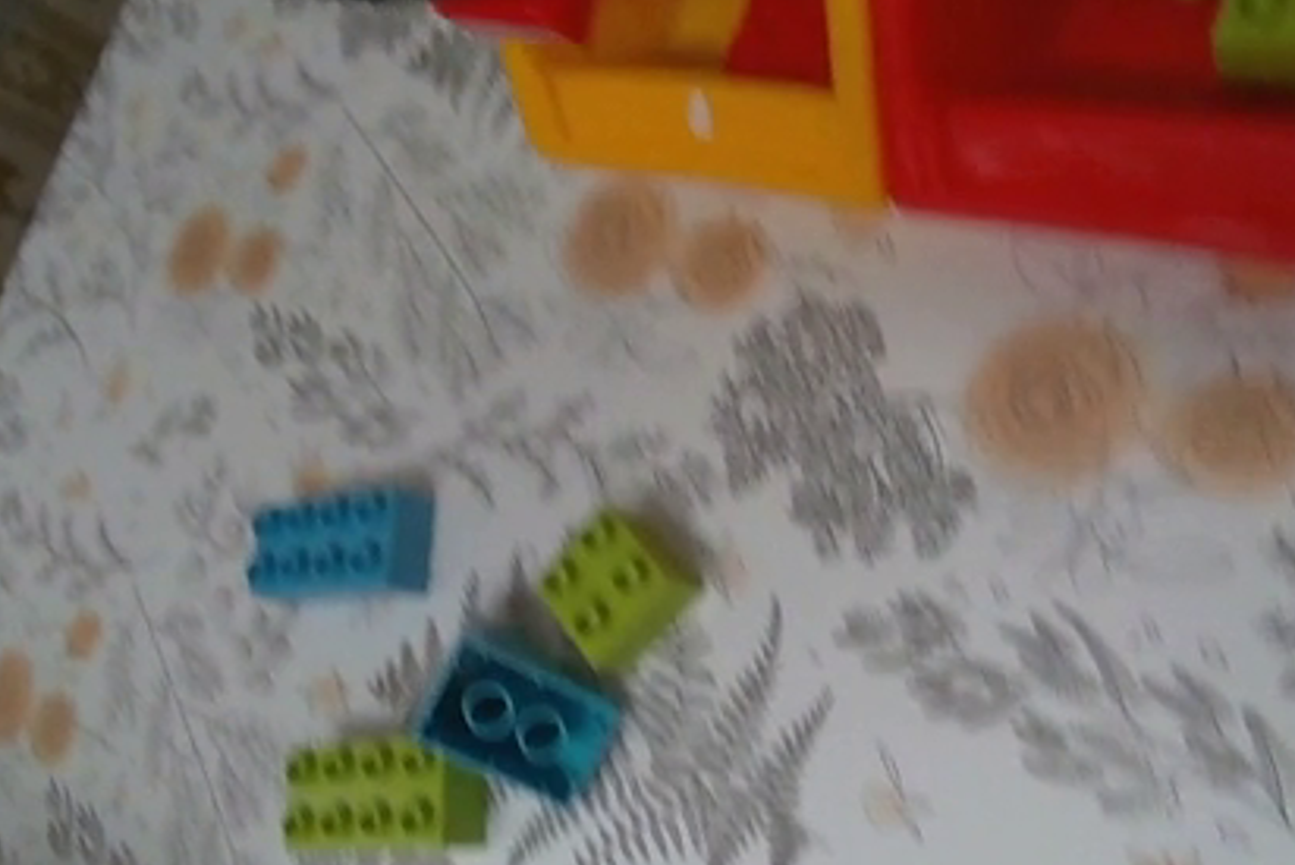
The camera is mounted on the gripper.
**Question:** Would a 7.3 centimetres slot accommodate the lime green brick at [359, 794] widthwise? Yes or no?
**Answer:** Yes

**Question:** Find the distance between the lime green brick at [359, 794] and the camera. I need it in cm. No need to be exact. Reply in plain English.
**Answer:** In this image, the depth of the lime green brick at [359, 794] is roughly 36 centimetres.

